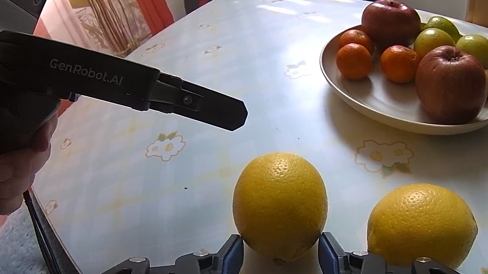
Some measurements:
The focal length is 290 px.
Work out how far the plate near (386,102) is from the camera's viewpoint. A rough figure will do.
25 cm.
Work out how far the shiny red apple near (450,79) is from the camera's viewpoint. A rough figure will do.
18 cm.
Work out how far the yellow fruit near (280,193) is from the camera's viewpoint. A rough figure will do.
13 cm.
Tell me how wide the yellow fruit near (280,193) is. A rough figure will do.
5 cm.
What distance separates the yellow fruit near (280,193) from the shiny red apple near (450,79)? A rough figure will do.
16 cm.
